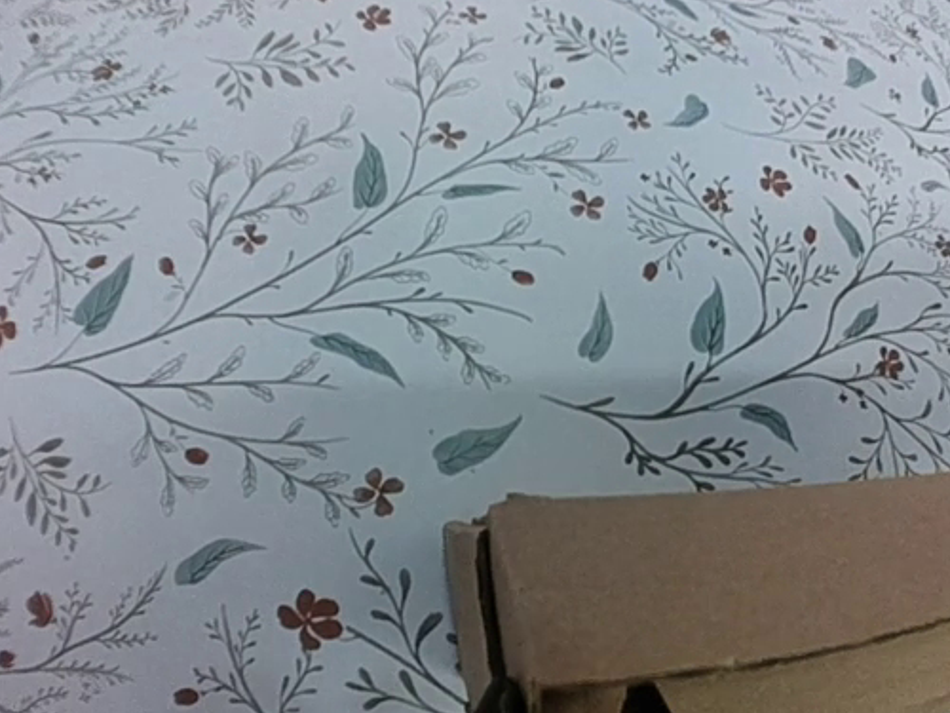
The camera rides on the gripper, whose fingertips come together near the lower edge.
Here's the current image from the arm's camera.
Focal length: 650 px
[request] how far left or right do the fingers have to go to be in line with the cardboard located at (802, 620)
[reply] That's 34mm right.
